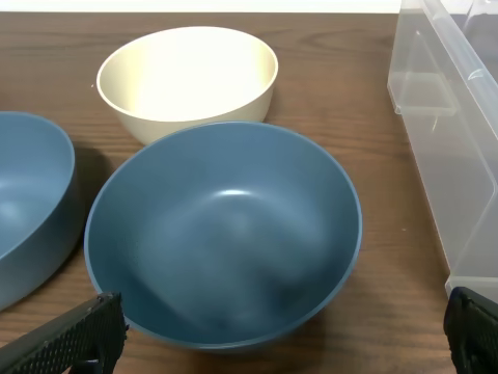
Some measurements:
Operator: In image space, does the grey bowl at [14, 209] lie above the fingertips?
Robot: Yep.
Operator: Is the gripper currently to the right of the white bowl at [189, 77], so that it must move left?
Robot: Yep.
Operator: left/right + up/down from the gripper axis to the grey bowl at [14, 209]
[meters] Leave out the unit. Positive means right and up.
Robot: [-0.223, -0.069]
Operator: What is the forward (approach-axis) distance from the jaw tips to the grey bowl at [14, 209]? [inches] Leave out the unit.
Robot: 6.8
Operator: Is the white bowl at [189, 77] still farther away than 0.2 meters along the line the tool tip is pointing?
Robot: Yep.
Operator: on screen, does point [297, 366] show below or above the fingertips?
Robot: Below.
